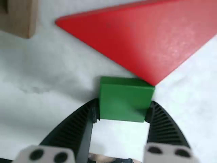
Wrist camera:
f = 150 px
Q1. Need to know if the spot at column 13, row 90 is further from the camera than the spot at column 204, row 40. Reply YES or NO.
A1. YES

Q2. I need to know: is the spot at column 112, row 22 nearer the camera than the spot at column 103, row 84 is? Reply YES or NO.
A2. YES

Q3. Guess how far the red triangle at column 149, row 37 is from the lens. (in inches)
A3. 3.6in

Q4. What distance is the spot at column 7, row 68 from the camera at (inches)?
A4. 4.5in

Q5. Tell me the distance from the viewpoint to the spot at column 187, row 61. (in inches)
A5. 4.3in

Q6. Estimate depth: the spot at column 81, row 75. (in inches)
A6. 4.5in

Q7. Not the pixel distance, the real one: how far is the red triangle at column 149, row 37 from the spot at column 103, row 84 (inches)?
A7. 1.7in

